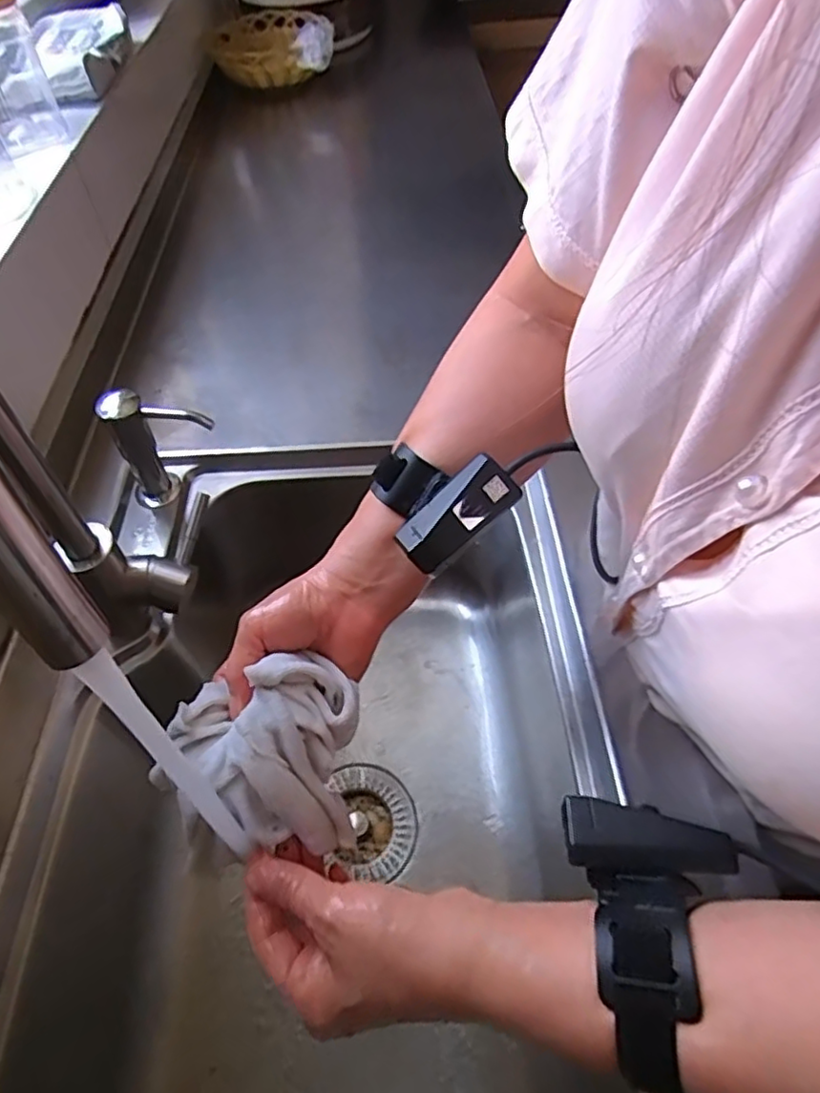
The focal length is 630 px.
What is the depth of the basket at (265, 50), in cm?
118.9
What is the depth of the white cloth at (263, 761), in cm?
36.0
